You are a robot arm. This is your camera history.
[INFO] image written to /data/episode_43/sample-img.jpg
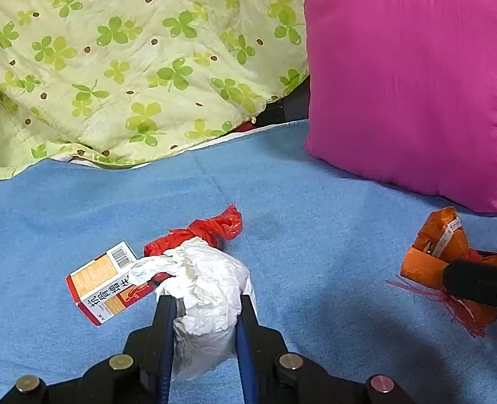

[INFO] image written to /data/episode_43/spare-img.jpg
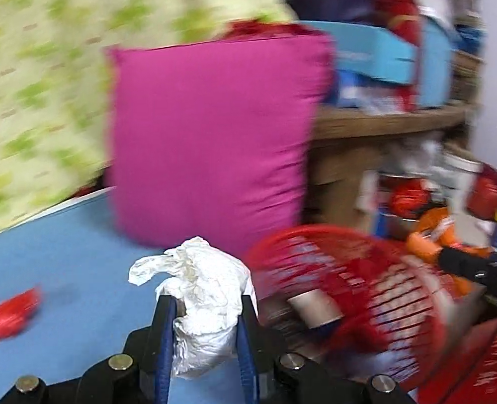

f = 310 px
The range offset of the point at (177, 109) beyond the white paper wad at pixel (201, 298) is 32.8 cm.
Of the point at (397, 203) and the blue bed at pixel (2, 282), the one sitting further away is the point at (397, 203).
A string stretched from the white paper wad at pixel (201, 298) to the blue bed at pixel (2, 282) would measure 56.2 cm.
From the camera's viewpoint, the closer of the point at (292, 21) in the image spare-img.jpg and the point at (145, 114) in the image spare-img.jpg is the point at (145, 114) in the image spare-img.jpg.
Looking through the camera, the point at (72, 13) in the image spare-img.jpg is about 61.9 cm away.
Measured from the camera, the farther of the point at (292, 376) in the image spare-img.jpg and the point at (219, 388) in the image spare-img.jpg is the point at (219, 388) in the image spare-img.jpg.
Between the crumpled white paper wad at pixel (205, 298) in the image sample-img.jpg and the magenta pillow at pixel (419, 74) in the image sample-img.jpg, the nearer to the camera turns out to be the crumpled white paper wad.
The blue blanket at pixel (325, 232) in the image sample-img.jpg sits 36.1 cm from the camera.
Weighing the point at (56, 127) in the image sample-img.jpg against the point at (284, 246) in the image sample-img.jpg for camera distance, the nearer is the point at (284, 246) in the image sample-img.jpg.
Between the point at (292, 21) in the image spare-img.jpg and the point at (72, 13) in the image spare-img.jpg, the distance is 58.7 cm.
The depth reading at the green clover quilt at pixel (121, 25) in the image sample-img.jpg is 73.2 cm.
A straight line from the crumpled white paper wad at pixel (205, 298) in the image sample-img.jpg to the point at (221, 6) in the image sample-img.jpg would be 86.3 cm long.
